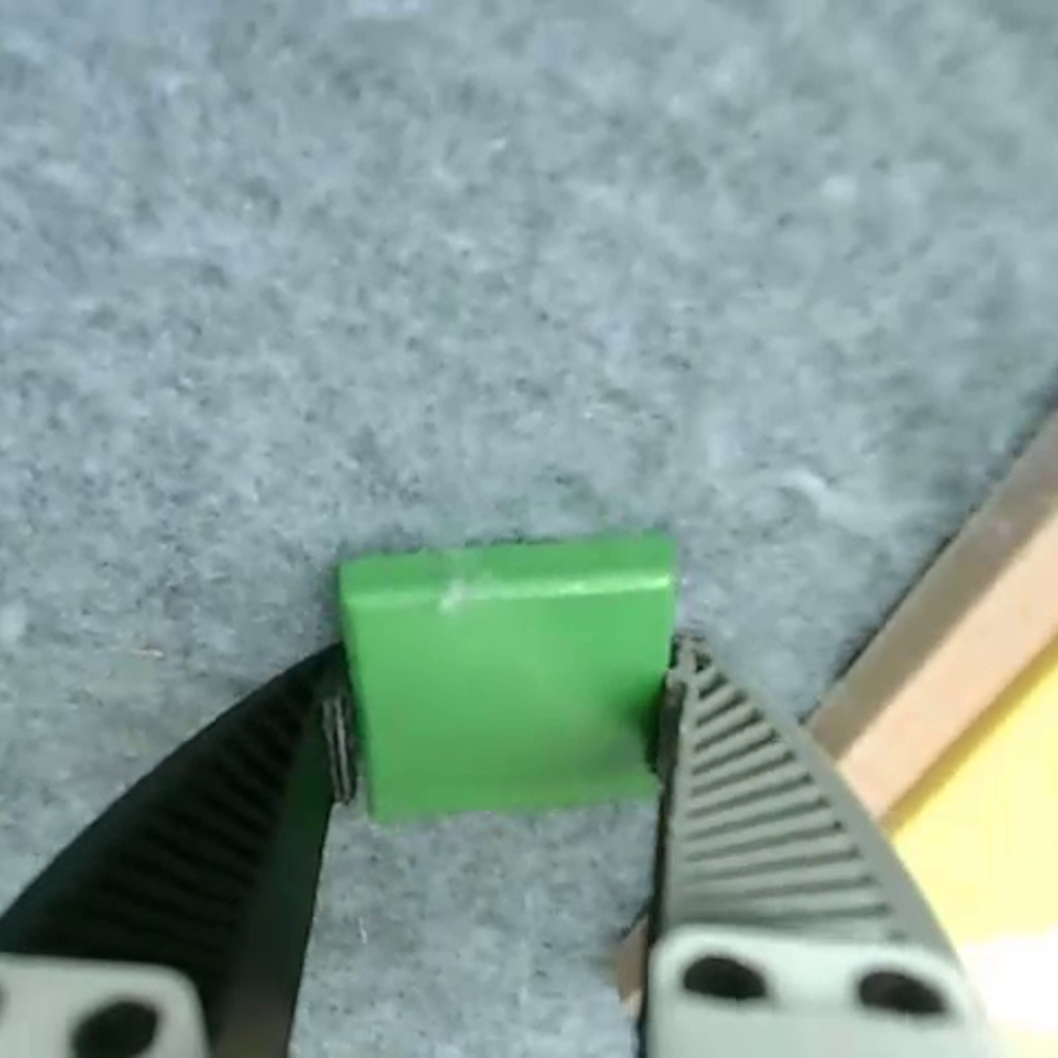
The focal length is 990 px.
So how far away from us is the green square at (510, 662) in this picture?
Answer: roughly 11.2 centimeters
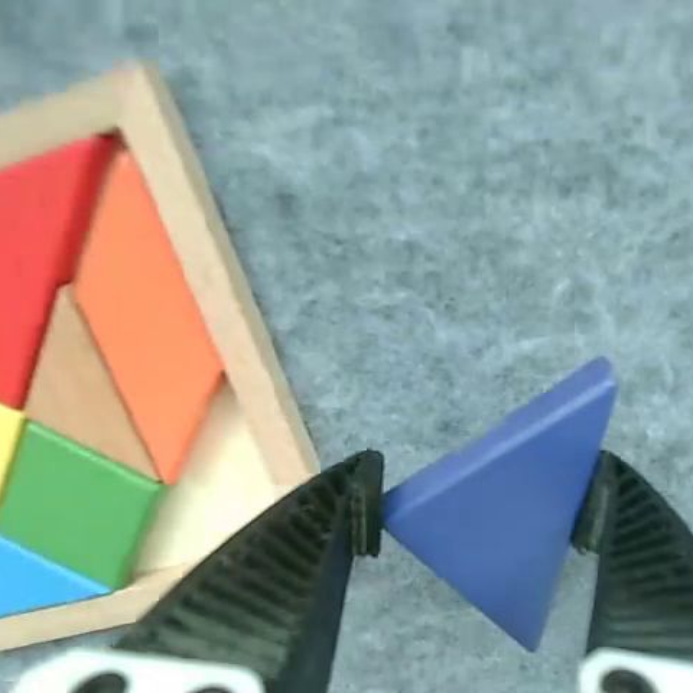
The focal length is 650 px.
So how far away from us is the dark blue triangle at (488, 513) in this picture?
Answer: roughly 11.7 centimeters
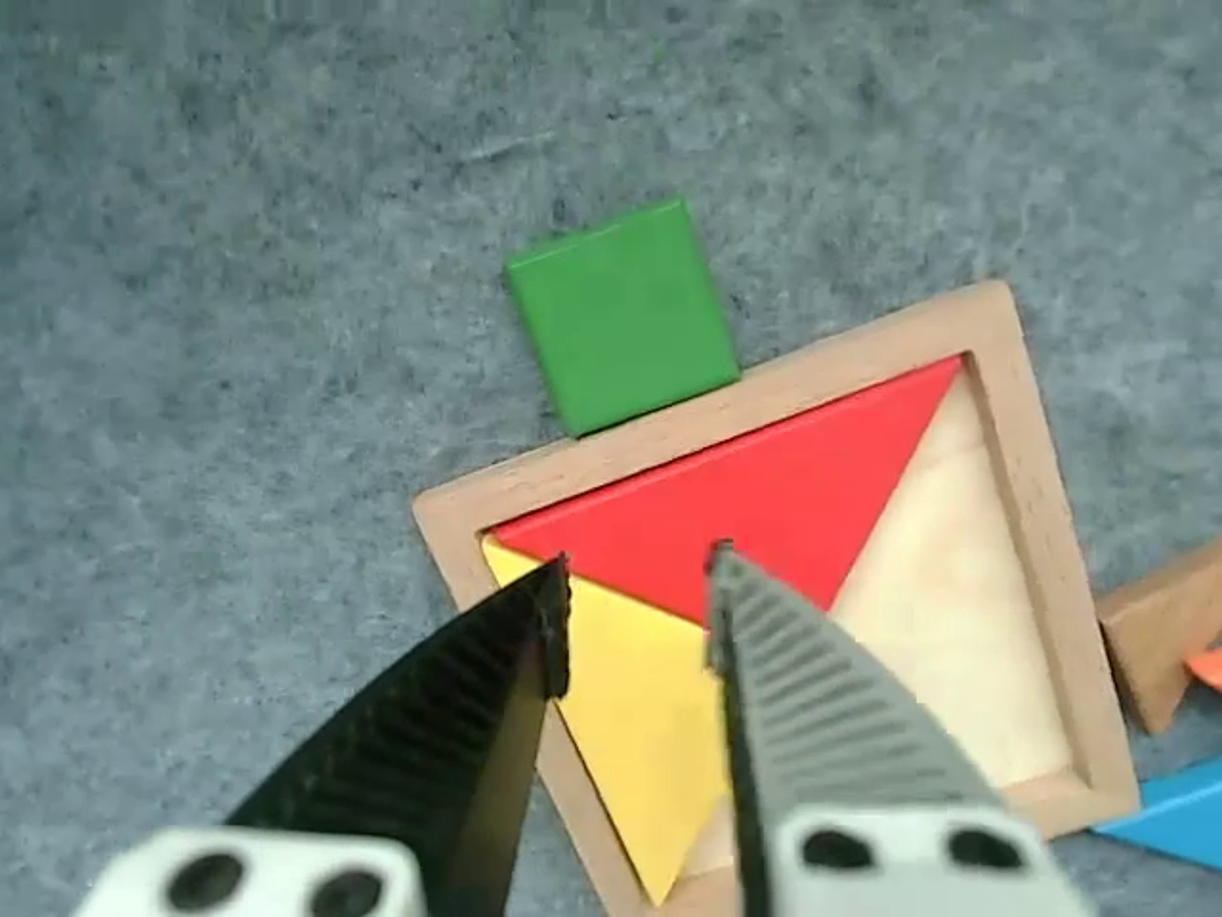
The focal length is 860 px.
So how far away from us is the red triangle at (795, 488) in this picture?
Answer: roughly 17.0 centimeters
